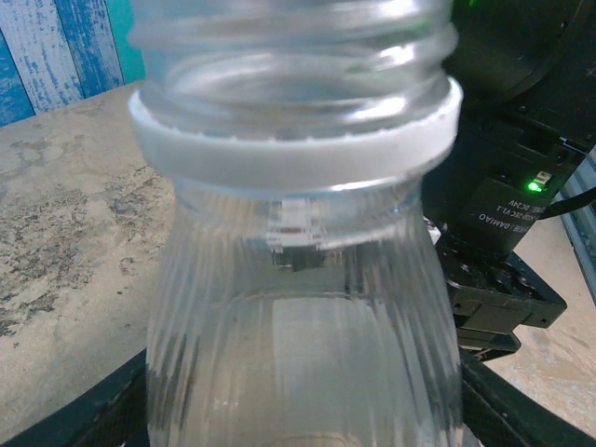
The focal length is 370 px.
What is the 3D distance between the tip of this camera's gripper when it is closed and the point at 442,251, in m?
0.083

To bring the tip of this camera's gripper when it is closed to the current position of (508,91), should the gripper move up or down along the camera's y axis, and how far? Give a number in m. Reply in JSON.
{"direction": "up", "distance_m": 0.074}

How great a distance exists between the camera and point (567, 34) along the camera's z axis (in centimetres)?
10.0

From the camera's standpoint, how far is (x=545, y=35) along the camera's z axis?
9.8 centimetres

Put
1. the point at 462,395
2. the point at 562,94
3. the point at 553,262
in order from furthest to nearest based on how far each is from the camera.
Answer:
the point at 553,262, the point at 562,94, the point at 462,395

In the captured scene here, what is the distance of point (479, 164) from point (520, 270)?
54mm

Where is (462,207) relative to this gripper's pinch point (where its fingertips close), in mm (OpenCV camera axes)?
(67, -40, 56)

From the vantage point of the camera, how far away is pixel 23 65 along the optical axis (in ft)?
1.720

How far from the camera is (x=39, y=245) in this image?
0.303m

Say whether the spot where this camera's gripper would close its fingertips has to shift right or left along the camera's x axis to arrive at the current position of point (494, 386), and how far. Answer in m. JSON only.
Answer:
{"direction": "right", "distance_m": 0.034}

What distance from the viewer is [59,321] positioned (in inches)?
9.49

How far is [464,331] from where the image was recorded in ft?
0.490

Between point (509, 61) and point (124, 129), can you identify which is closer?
point (509, 61)

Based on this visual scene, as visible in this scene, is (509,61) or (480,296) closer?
(509,61)

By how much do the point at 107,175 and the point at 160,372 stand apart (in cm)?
38.6

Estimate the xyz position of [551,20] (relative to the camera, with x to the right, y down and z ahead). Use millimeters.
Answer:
(68, -55, 97)

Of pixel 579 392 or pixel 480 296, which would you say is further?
pixel 579 392

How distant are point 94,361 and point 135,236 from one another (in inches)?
4.93

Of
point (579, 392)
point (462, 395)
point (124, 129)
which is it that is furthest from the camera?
point (124, 129)

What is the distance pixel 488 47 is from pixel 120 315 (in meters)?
0.256

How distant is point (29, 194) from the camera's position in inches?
14.34

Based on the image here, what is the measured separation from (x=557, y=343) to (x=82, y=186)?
44.4 centimetres

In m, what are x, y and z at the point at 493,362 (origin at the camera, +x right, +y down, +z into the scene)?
(0.124, 0.089, 0.231)

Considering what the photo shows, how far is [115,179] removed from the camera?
0.397m

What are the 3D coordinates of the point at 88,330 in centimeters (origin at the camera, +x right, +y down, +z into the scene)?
(-13.9, 7.0, 23.7)

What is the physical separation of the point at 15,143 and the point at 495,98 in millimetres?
546

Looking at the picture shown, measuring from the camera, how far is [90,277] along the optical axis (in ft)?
0.902
